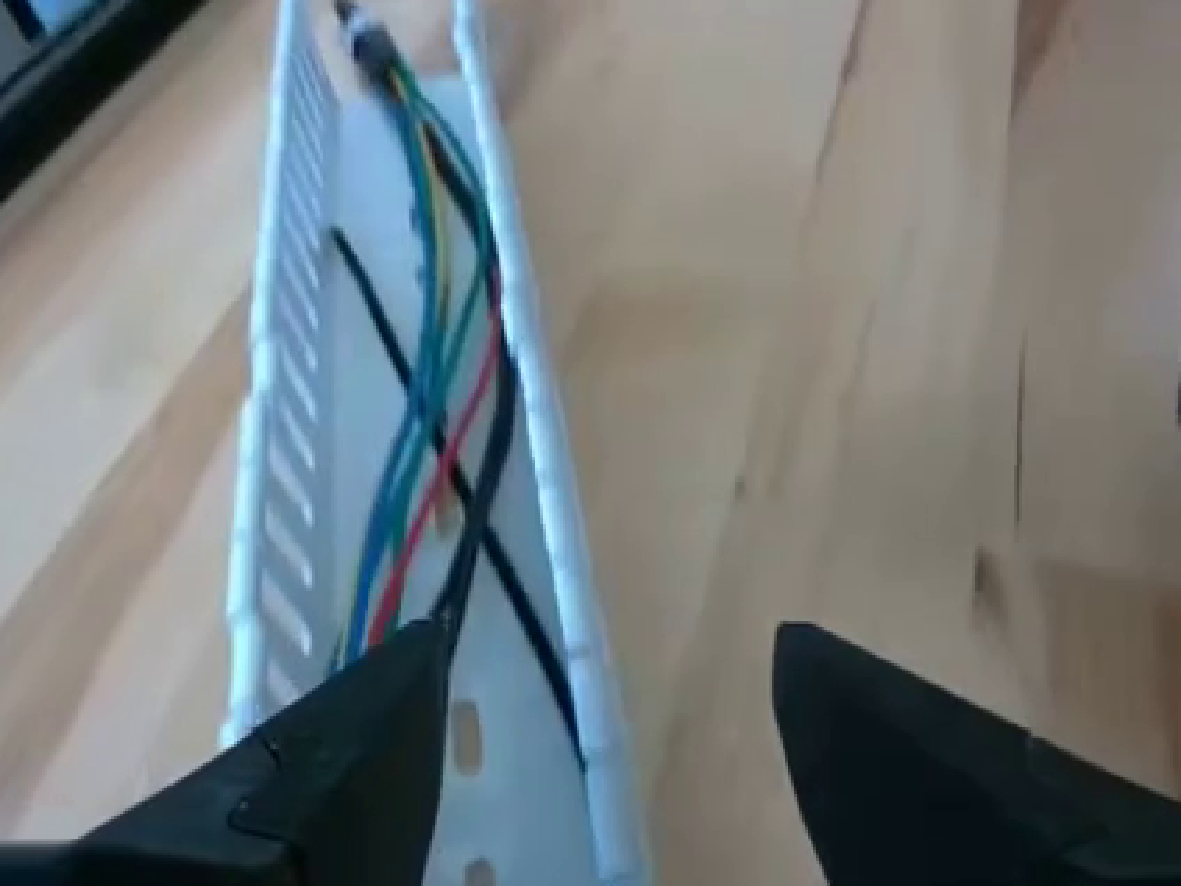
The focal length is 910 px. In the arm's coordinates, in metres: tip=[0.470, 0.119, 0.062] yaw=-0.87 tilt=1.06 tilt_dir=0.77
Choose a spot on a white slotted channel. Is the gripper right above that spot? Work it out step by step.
White slotted channel: pixel (288, 469)
Going straight down, the gripper lands at: (630, 824)
Offset right in the image ≈ -0.064 m
Offset up in the image ≈ 0.066 m
Image right, in the arm's axes = (cos(yaw), sin(yaw)) = (cos(-0.87), sin(-0.87)) = (0.645, -0.764)
Image up, in the arm's axes = (-sin(yaw), cos(yaw)) = (0.764, 0.645)
Move = offset right × image right + offset up × image up = -0.064 × (0.645, -0.764) + 0.066 × (0.764, 0.645) = (0.009, 0.091) m
Target = tip + move = (0.470, 0.119) + (0.009, 0.091) = (0.479, 0.210) m
Length of the move = √(0.009² + 0.091²) = 0.091 m
Lined up (within 0.02 m)? 0.091 ≥ 0.02, so no
